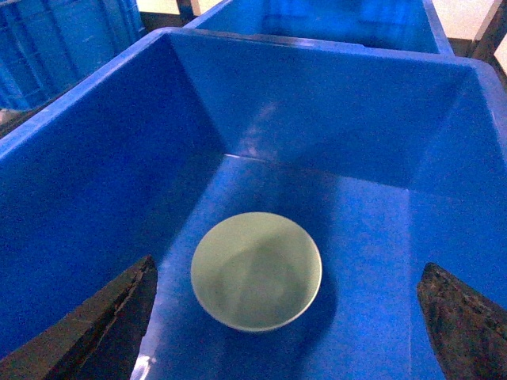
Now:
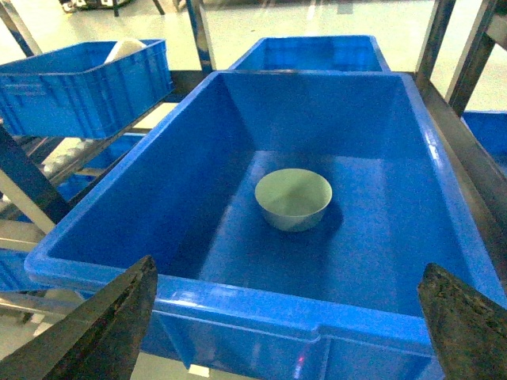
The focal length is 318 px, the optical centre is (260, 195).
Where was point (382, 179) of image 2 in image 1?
[409, 229]
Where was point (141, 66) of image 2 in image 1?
[89, 3]
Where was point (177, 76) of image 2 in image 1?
[150, 20]
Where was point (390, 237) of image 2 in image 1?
[413, 365]
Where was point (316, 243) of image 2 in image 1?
[285, 359]
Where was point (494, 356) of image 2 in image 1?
on the gripper
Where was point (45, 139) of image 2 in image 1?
out of view
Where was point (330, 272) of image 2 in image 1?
out of view
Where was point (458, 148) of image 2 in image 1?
out of view
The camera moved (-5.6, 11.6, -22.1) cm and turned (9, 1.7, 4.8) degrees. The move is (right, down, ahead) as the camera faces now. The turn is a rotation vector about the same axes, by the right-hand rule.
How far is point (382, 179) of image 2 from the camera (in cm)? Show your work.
Same point in image 1: (409, 229)
Lens distortion: small
Without the rotation = (409, 229) rotated by (-9, -1.7, -4.8) degrees = (406, 267)
Disparity in y = 267 - 179 = 88 px
Pixels from centre = 267 - 195 = 72 px
Depth = (focal length * move down - pixels from centre * move ahead) / disparity = (318 * 11.6 - 72 * (-22.1)) / 88 = (3688.8 - (-1591.2)) / 88 = 5280 / 88 = 60.0 cm
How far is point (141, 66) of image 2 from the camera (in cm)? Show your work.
Same point in image 1: (89, 3)
Lens distortion: small
Without the rotation = (89, 3) rotated by (-9, -1.7, -4.8) degrees = (77, 77)
Disparity in x = 77 - 141 = -64 px
Pixels from centre = 77 - 260 = -183 px
Depth = (focal length * move right - pixels from centre * move ahead) / disparity = (318 * (-5.6) - (-183) * (-22.1)) / (-64) = (-1780.8 - 4044.3) / (-64) = -5825.1 / (-64) = 91.0 cm
